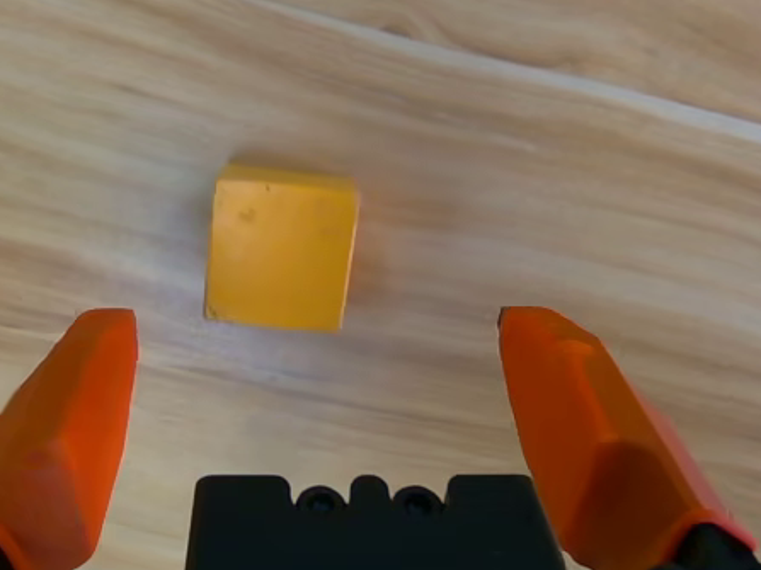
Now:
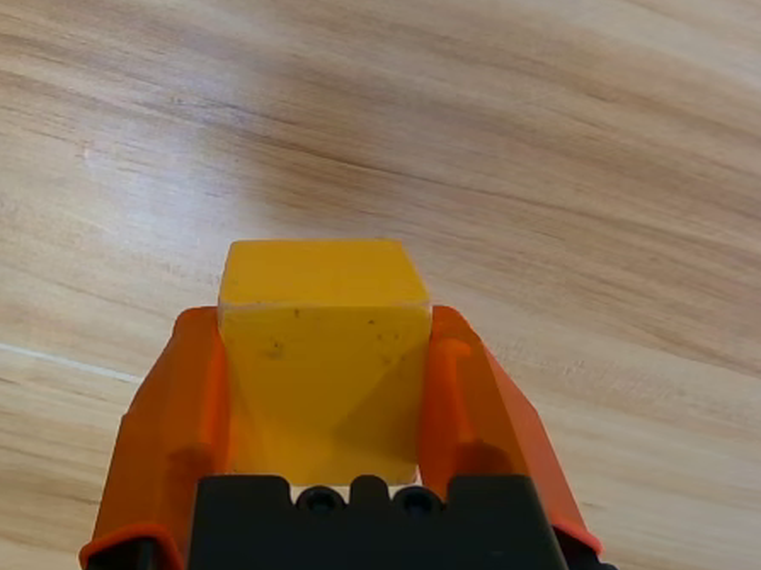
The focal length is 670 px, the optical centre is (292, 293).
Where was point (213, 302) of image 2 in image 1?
hidden
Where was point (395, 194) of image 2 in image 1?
[416, 435]
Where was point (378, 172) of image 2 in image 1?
[399, 416]
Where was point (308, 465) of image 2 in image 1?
out of view
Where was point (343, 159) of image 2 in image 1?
[365, 406]
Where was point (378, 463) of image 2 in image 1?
out of view
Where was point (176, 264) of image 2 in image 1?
hidden
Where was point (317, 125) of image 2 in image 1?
[341, 379]
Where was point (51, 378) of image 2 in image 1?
out of view
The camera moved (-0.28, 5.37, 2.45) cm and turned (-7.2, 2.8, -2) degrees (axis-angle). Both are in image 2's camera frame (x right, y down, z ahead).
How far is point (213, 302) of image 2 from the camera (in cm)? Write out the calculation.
In image 1: hidden, so can't triangulate
Depth ~ 23.3 cm
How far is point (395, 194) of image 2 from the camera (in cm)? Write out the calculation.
In image 1: (416, 435)
Lens distortion: small
With the camera's turn undone = (416, 435) rotated by (7.2, -2.8, 2) degrees = (377, 352)
Disparity in y = 352 - 194 = 158 px
Pixels from centre = 352 - 293 = 59 px
Depth = (focal length * move down - pixels from centre * move ahead) / disparity = (670 * 5.37 - 59 * 2.45) / 158 = (3597.9 - 144.55) / 158 = 3453.35 / 158 = 21.9 cm
